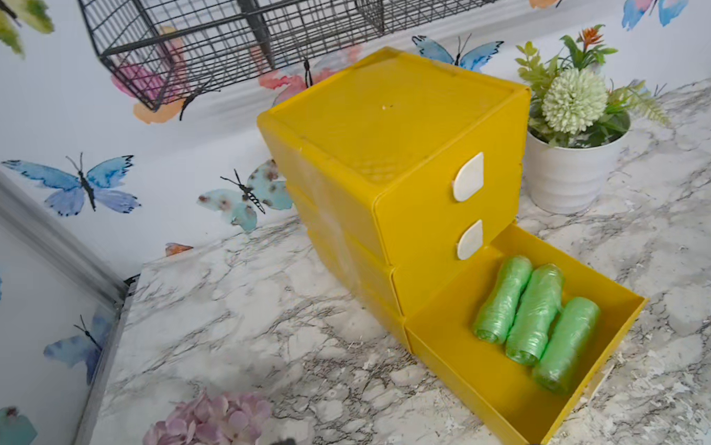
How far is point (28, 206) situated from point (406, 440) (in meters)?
0.57

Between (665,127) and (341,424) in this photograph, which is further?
(665,127)

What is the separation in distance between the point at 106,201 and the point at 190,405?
372 mm

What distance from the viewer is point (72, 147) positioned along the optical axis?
0.51 meters

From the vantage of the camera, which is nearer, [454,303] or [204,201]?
[454,303]

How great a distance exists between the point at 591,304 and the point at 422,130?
9.80 inches

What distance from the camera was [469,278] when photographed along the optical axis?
1.448ft

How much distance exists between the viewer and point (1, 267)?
1.667 ft

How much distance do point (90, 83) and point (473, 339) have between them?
1.730 ft

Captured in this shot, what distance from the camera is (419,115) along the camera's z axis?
1.043 ft

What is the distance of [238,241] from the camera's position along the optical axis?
62.6cm

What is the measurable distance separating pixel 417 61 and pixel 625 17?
1.294 ft

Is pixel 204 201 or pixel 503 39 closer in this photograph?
pixel 503 39

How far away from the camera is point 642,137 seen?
548 millimetres

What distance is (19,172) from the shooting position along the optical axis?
0.51m

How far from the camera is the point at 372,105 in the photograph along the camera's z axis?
0.35 meters

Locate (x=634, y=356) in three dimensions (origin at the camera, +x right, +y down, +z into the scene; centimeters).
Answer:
(29.7, 13.2, 32.8)

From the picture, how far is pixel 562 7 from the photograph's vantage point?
19.90 inches

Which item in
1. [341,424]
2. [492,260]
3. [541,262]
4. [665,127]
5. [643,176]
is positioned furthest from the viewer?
[665,127]

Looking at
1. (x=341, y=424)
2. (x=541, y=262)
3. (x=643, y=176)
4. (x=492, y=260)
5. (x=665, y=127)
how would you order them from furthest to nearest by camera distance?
1. (x=665, y=127)
2. (x=643, y=176)
3. (x=492, y=260)
4. (x=541, y=262)
5. (x=341, y=424)

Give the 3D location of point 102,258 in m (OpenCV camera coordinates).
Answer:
(-0.398, 0.058, 0.620)

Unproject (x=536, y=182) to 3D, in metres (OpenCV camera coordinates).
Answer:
(0.246, -0.050, 0.453)

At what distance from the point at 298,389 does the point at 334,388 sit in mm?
44
